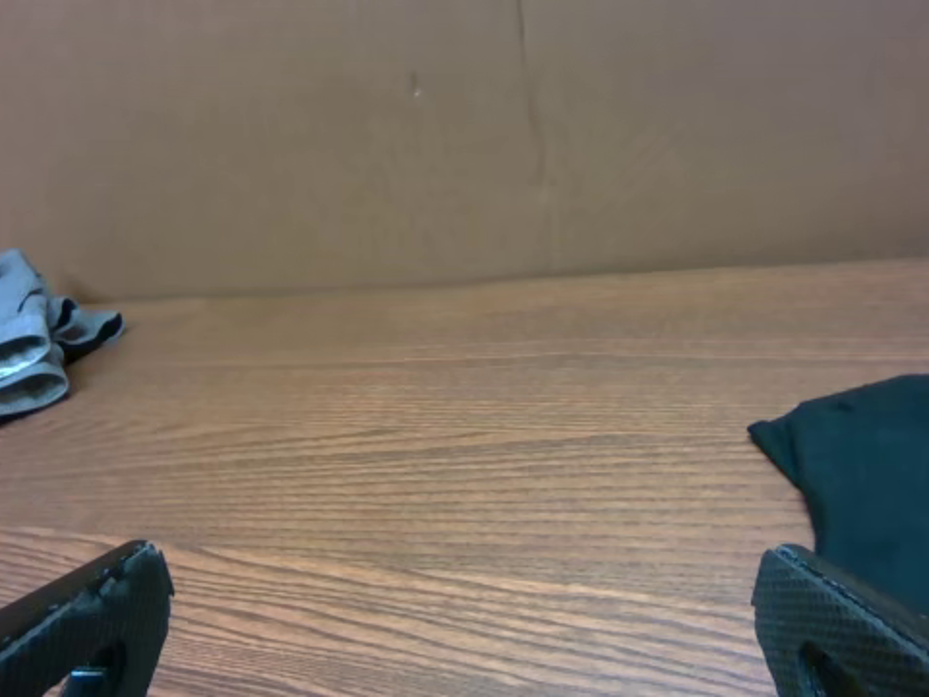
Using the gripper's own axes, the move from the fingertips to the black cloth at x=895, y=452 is 22.6 centimeters right, 11.5 centimeters down and 20.4 centimeters forward.
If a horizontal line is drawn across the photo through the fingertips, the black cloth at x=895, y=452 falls above it.
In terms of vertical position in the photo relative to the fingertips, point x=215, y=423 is further up.
